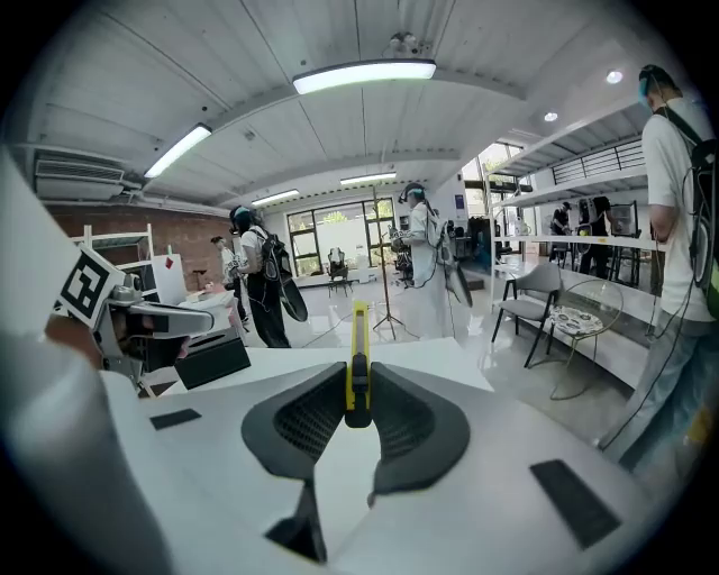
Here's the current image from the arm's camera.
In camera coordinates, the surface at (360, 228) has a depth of 4.19 meters.
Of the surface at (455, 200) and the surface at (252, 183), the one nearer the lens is the surface at (252, 183).
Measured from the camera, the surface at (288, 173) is 2.86 meters away.
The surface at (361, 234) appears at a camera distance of 4.22 meters.
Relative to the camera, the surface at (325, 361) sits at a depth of 0.43 meters.
